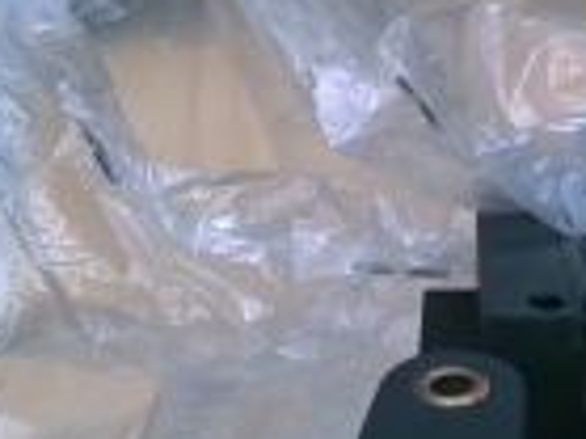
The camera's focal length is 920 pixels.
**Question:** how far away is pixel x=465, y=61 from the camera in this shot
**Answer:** 127 mm

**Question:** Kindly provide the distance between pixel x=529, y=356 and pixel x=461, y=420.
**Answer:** 14 mm

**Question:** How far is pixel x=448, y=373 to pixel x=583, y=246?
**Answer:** 26 mm

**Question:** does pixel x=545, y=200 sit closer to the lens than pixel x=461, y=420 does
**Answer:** nope

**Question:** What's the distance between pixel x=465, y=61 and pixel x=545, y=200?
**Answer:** 33 mm

